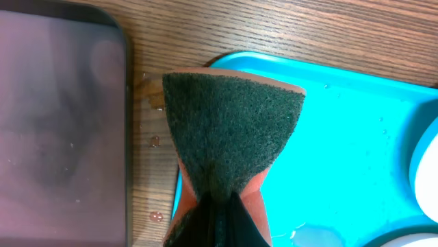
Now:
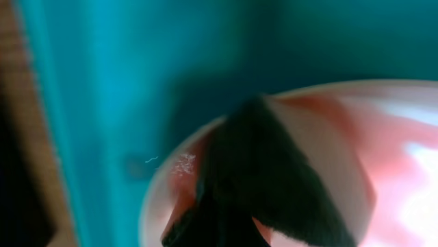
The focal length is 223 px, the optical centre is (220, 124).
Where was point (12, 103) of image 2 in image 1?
[133, 166]
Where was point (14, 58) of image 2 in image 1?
[145, 144]
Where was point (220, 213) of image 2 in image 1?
on the gripper
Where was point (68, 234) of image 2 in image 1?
out of view
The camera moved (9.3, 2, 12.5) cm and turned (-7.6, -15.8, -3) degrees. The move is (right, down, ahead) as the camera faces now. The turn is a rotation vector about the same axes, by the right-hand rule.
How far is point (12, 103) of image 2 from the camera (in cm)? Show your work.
Same point in image 1: (133, 166)
Lens distortion: small
With the camera's turn undone = (133, 166) rotated by (7.6, 15.8, 3) degrees = (198, 131)
Disparity in x = 198 − 12 = 186 px
Pixels from centre = 198 − 220 = -22 px
Depth = (focal length × move right − pixels from centre × move ahead) / disparity = (223 × 9.3 − (-22) × 12.5) / 186 = (2073.9 − (-275)) / 186 = 2348.9 / 186 = 12.6 cm
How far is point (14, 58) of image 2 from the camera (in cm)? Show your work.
Same point in image 1: (145, 144)
Lens distortion: small
With the camera's turn undone = (145, 144) rotated by (7.6, 15.8, 3) degrees = (209, 112)
Disparity in x = 209 − 14 = 195 px
Pixels from centre = 209 − 220 = -11 px
Depth = (focal length × move right − pixels from centre × move ahead) / disparity = (223 × 9.3 − (-11) × 12.5) / 195 = (2073.9 − (-137.5)) / 195 = 2211.4 / 195 = 11.3 cm
